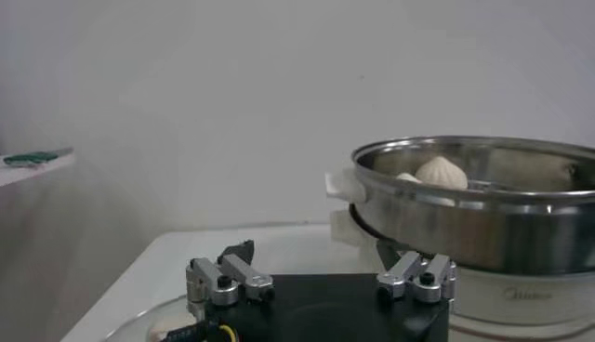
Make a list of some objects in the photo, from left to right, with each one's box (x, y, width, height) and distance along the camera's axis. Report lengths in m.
1. green object: [3, 151, 57, 16]; 0.514 m
2. silver metal steamer pot: [352, 137, 243, 138]; 0.244 m

